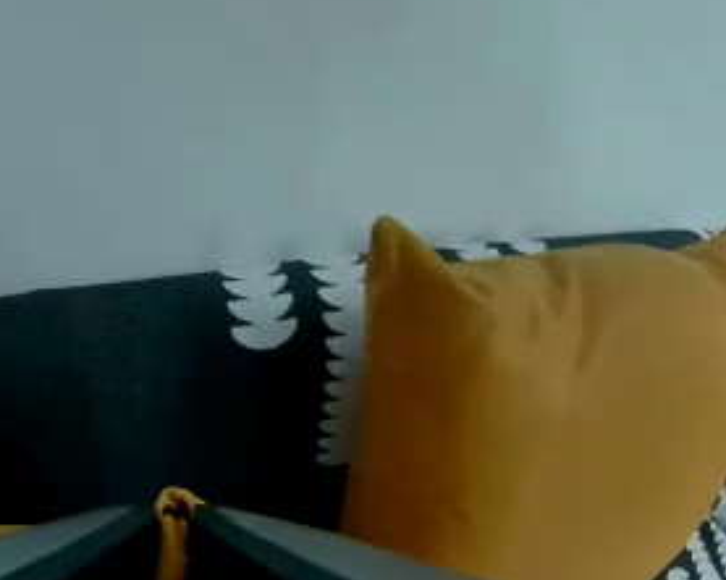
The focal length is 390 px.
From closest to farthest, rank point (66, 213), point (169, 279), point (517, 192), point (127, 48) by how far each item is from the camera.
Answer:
point (127, 48)
point (66, 213)
point (169, 279)
point (517, 192)

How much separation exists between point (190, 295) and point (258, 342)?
59 mm

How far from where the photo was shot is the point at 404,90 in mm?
282

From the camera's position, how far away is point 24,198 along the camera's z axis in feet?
0.62

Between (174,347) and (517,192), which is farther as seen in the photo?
(517,192)

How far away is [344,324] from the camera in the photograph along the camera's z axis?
0.970ft

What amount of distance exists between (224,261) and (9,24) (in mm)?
214

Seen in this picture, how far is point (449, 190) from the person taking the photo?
1.142 ft

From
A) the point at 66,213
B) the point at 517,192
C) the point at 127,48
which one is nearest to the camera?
the point at 127,48

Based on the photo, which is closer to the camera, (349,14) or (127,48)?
(127,48)

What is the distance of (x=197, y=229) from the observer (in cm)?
26.4

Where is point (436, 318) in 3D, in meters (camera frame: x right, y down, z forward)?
(0.032, 0.012, 0.185)

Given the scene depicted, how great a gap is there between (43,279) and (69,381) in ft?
0.27

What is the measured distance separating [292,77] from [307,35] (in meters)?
0.03

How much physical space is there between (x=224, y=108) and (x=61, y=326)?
18.5cm

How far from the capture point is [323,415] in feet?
0.94

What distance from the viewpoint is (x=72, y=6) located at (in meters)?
0.15

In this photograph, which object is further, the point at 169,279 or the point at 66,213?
the point at 169,279

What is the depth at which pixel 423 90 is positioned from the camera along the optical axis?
289mm

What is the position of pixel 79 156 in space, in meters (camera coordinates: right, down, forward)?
(-0.166, -0.091, 0.198)

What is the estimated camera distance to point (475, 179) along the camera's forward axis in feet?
1.17

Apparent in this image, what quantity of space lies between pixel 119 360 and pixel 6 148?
162 millimetres

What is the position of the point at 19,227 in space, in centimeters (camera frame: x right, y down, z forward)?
(-22.2, -5.0, 19.6)
